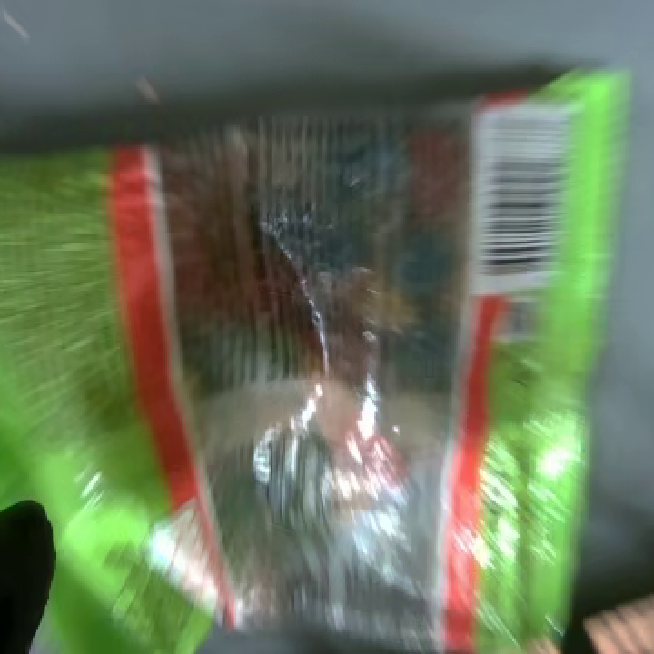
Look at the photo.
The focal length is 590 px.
To line up with the barcode near x=524, y=129, the gripper must shift right.
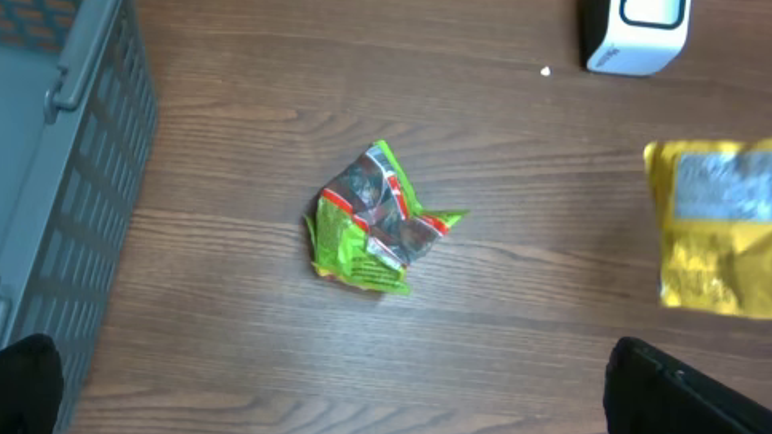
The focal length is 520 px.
To line up with the pale green packet near x=375, y=228, the gripper must shift right.
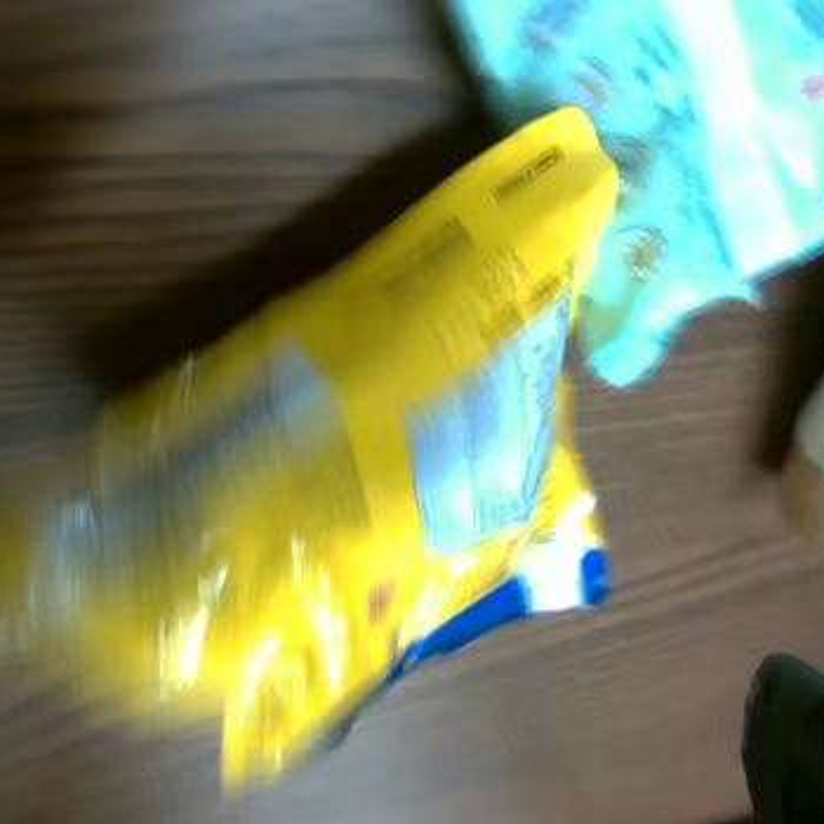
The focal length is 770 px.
To line up with the pale green packet near x=723, y=85, the gripper must shift right.
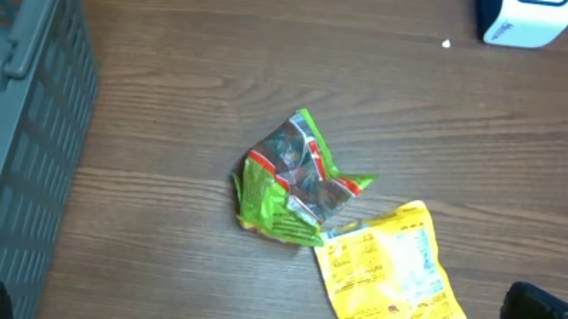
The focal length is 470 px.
To line up with the printed packet near x=398, y=311, the gripper must shift right.
